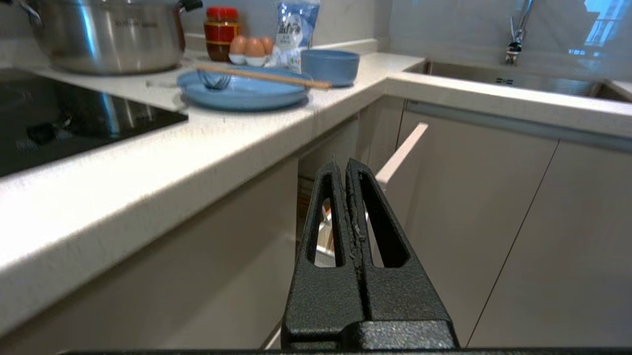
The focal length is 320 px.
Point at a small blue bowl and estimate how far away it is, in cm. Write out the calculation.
Location: (330, 65)
Endpoints: (301, 66), (357, 70)
Span in the image = sqrt((357 - 301)^2 + (70 - 66)^2) = 56 px
True span ≈ 10.4 cm
Depth = focal length * true span / span in the image = 320 * 10.4 / 56 = 59.4 cm
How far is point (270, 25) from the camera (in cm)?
78.5
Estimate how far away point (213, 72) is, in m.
0.511
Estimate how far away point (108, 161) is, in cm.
28.6
